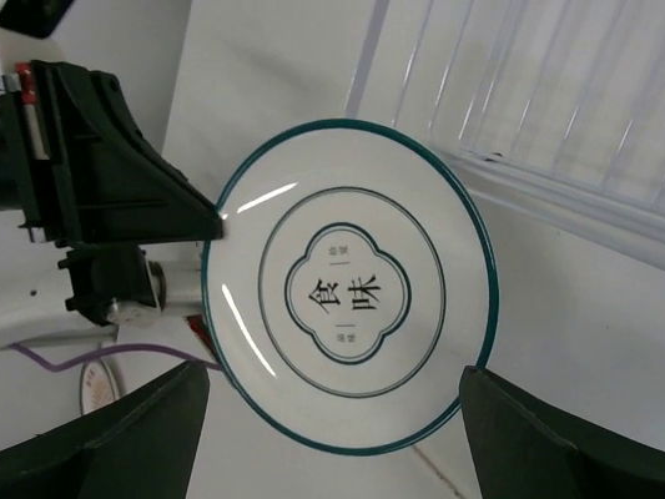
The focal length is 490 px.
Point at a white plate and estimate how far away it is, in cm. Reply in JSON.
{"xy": [351, 275], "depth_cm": 27.1}
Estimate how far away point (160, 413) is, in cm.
10.9
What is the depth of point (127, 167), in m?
0.279
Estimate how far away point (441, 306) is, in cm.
24.4
